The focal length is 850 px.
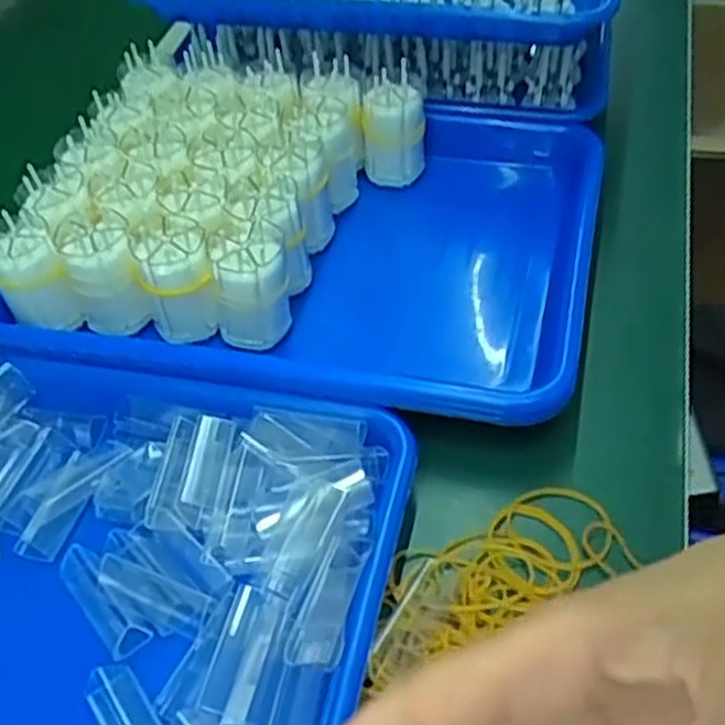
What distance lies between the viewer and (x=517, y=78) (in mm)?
644

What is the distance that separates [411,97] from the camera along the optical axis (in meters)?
0.53

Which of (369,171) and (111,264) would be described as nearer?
(111,264)

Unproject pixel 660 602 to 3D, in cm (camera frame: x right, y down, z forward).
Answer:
(7.2, 5.8, 20.3)

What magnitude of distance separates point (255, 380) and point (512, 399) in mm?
129

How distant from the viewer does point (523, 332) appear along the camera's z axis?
0.48 m

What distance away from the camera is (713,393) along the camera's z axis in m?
0.75

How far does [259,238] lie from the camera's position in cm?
44.3

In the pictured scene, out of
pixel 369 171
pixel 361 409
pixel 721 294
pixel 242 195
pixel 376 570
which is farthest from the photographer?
pixel 721 294

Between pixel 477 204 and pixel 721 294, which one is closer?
pixel 477 204

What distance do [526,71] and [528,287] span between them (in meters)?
0.21

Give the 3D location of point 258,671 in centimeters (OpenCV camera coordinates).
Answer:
(-4.2, 12.5, 34.2)

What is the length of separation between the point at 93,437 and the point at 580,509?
9.80 inches

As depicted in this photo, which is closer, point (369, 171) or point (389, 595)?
point (389, 595)

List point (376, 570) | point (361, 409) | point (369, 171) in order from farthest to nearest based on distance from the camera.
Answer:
point (369, 171) → point (361, 409) → point (376, 570)

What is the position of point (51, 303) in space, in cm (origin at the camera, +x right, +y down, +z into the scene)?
(-17.3, -3.2, 48.1)

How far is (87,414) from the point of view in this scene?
1.470ft

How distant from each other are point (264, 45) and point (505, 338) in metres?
0.33

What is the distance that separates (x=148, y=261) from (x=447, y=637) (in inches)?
9.47

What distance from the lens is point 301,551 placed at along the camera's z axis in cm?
37.6

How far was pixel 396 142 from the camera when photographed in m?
0.55

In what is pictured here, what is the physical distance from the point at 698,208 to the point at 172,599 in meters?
0.74

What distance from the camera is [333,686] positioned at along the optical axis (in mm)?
333
